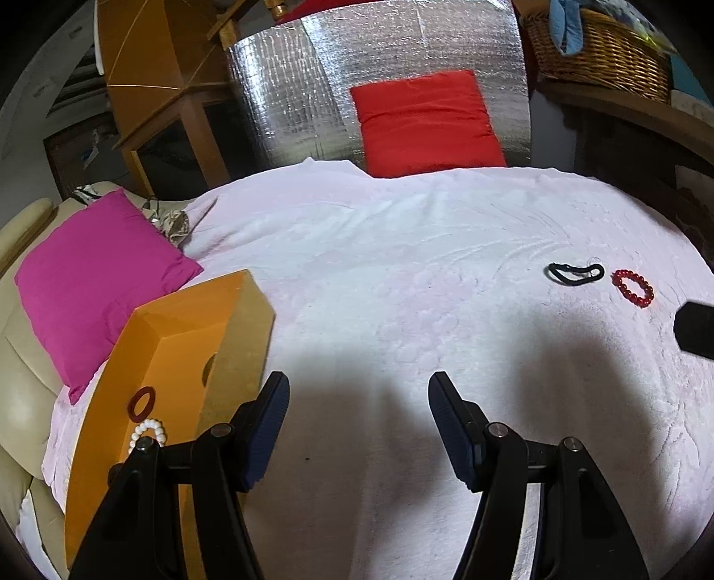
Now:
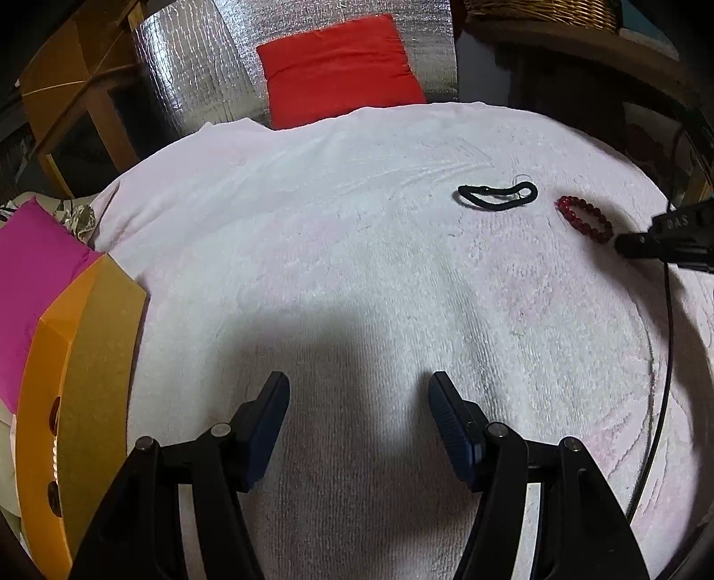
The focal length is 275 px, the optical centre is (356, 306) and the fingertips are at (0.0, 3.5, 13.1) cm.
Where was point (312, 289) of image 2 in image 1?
[446, 335]
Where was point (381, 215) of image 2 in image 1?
[493, 282]
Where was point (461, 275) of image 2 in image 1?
[551, 336]
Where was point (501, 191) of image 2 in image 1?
[578, 269]
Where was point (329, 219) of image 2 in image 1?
[453, 280]
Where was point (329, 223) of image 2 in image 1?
[454, 283]
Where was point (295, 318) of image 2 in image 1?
[434, 356]
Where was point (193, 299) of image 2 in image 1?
[326, 326]
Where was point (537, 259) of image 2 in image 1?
[600, 326]
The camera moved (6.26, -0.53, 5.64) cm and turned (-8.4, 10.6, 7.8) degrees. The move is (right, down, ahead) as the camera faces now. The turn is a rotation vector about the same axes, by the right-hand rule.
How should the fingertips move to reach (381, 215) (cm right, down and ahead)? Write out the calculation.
In image 1: (493, 282)
Lens distortion: too large to triangulate
Depth ≈ 20.5 cm
Right of the camera ≈ 1.9 cm
Down from the camera ≈ -7.0 cm
From the fingertips = (right, down, depth) − fingertips = (1.9, -7.0, 20.5) − (0.0, 3.5, 13.1) = (1.9, -10.5, 7.4) cm
Between the fingers? no
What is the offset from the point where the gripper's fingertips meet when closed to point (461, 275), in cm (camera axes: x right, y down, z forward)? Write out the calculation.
In image 1: (551, 336)
Lens distortion: too large to triangulate
Depth ≈ 15.9 cm
Right of the camera ≈ 6.4 cm
Down from the camera ≈ -1.9 cm
From the fingertips = (right, down, depth) − fingertips = (6.4, -1.9, 15.9) − (0.0, 3.5, 13.1) = (6.4, -5.4, 2.8) cm
Between the fingers? no
